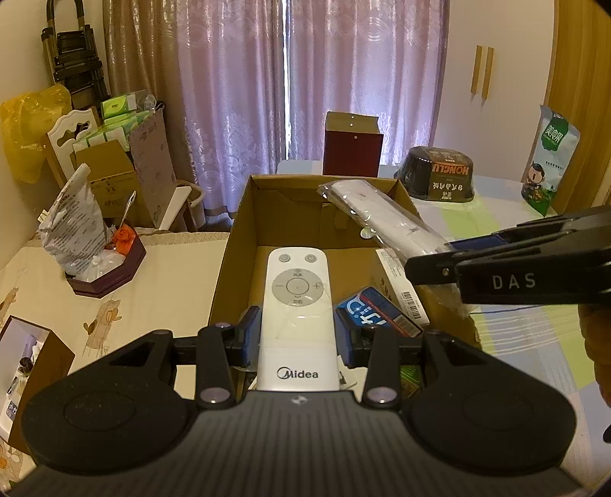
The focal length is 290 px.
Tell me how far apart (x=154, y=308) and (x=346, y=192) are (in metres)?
0.660

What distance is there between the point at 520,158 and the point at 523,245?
35.77 inches

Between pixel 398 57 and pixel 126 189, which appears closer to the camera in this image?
pixel 126 189

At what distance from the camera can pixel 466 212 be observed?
55.1cm

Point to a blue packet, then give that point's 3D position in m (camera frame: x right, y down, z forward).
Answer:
[376,312], at (0.074, 0.066, 0.260)

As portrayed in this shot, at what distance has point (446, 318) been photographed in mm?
237

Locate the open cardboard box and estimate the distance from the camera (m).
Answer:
(267,214), 0.419 m

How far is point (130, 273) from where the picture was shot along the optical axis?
2.511 feet

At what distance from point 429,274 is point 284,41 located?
141.3 centimetres

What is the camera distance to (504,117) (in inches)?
29.37

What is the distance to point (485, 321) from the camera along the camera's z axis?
0.343 metres

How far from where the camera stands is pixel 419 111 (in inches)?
52.22

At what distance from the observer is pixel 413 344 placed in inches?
3.54

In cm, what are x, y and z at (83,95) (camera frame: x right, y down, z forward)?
(-124.2, -85.3, 112.1)

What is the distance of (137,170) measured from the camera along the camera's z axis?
2.803 feet

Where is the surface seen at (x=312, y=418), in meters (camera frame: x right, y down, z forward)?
(0.003, 0.038, 0.053)

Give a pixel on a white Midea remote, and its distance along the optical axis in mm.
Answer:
(297, 306), 157 mm

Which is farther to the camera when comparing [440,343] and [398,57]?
[398,57]

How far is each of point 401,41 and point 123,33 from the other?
1544 mm

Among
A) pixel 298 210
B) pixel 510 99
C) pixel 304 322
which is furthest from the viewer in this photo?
pixel 510 99
